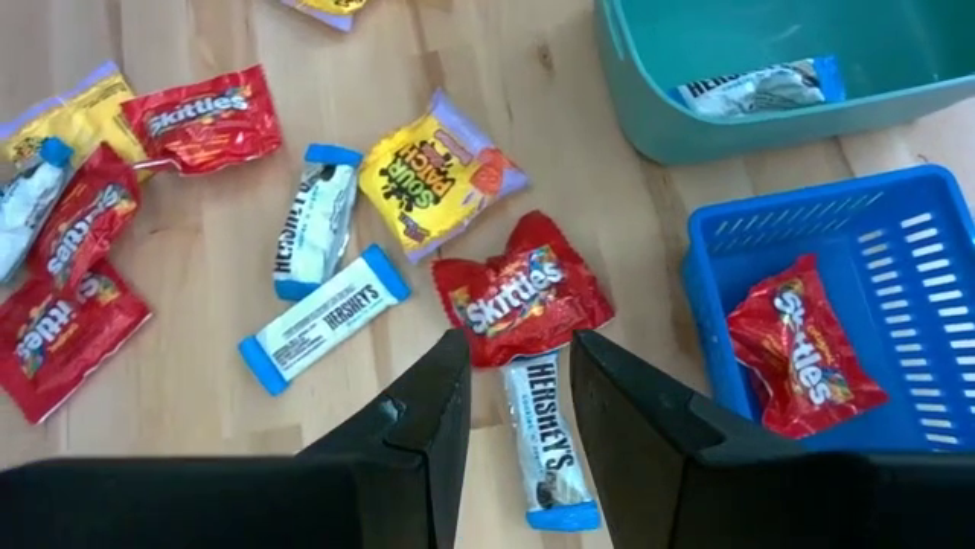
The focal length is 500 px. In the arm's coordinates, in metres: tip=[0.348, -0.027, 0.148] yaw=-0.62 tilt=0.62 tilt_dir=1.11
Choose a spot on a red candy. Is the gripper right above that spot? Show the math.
Red candy: at (520, 298)
Going straight down, the gripper lands at: (538, 381)
Gap right in the picture ~ -0.008 m
Gap up in the picture ~ 0.040 m
Picture right, in the arm's axes = (cos(yaw), sin(yaw)) = (cos(-0.62), sin(-0.62)) = (0.814, -0.581)
Picture up, in the arm's axes = (-sin(yaw), cos(yaw)) = (0.581, 0.814)
Move = gap right * picture right + gap up * picture up = -0.008 * (0.814, -0.581) + 0.040 * (0.581, 0.814) = (0.017, 0.037) m
Goal = tip + move = (0.348, -0.027) + (0.017, 0.037) = (0.365, 0.010) m
Distance to move = sqrt(0.017**2 + 0.037**2) = 0.041 m
Lined up (within 0.02 m)? 0.041 >= 0.02, so no
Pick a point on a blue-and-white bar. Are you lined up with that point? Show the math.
Blue-and-white bar: at (544, 435)
Going straight down, the gripper lands at: (538, 381)
Gap right in the picture ~ 0.003 m
Gap up in the picture ~ -0.025 m
Picture right, in the arm's axes = (cos(yaw), sin(yaw)) = (cos(-0.62), sin(-0.62)) = (0.814, -0.581)
Picture up, in the arm's axes = (-sin(yaw), cos(yaw)) = (0.581, 0.814)
Move = gap right * picture right + gap up * picture up = 0.003 * (0.814, -0.581) + (-0.025) * (0.581, 0.814) = (-0.012, -0.022) m
Goal = tip + move = (0.348, -0.027) + (-0.012, -0.022) = (0.336, -0.049) m
Distance to move = sqrt((-0.012)**2 + (-0.022)**2) = 0.025 m
Lined up (within 0.02 m)? 0.025 >= 0.02, so no
